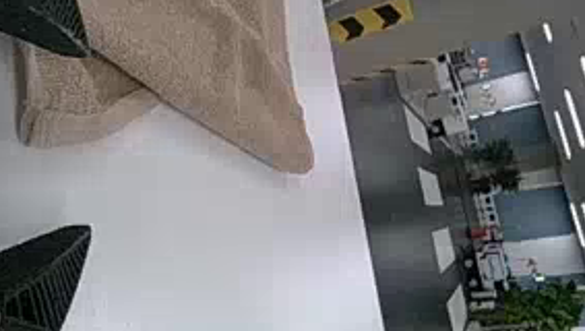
Prompt: Where along the depth axis is the towel at pixel (182, 7), counting from the camera? Roughly is fine. Answer in a sentence.
Response: From the viewpoint of this photo, the towel at pixel (182, 7) is 0.3 m away.

Prompt: What is the true 3D distance from point (249, 104) to the towel at pixel (182, 7)? Roughly is fine. Answer in a sentence.
Response: Point (249, 104) and the towel at pixel (182, 7) are 0.1 m apart.

Prompt: Can you see whether point (381, 48) or point (557, 189) is farther from the camera? Answer in a sentence.
Response: Given point (381, 48) and point (557, 189), the farther one from the lens is point (557, 189).

Prompt: how far is point (410, 187) from point (524, 321) in real life
Roughly is fine. Answer in a sentence.
Response: The distance from point (524, 321) to point (410, 187) is 3.7 m.

Prompt: Give me the direct distance from point (391, 193) to point (412, 7). Roughly is fine. Answer in a sentence.
Response: distance from point (391, 193) to point (412, 7) is roughly 2.7 m

Prompt: I want to know how far point (391, 193) is from the camera. Roughly is fine. Answer in a sentence.
Response: Along the camera's viewing axis, point (391, 193) is 4.7 m out.

Prompt: What is the direct line distance between point (381, 48) and point (557, 189)? Roughly is fine. Answer in a sentence.
Response: The distance separating point (381, 48) and point (557, 189) is roughly 11.8 m.

Prompt: Could you check if point (524, 321) is closer to the camera than 3 m? Yes or no?
Response: no

